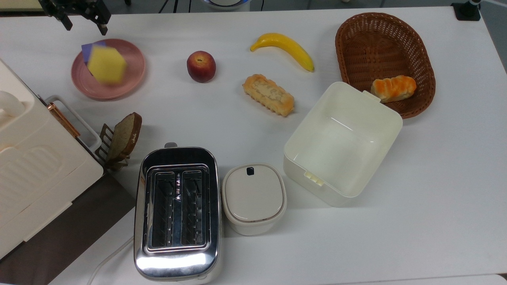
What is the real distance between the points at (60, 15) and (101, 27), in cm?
8.9
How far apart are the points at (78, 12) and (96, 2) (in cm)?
5.3
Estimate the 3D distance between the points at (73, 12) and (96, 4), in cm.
7.6
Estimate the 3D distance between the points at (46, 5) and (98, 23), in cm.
11.5
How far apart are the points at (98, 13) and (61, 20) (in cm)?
11.7
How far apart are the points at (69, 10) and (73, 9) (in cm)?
2.8
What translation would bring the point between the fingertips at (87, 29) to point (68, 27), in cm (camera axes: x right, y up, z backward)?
-4.3, 0.3, 0.5
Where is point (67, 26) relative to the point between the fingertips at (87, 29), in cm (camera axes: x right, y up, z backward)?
-4.3, 0.4, 1.1
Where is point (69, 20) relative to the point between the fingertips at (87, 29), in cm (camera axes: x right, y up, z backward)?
-4.0, 2.0, 0.7
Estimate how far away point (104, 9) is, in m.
0.805
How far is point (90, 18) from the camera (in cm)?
80.6
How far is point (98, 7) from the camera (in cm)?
78.0
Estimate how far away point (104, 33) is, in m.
0.860
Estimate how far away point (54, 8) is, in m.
0.831
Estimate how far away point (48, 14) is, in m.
0.824
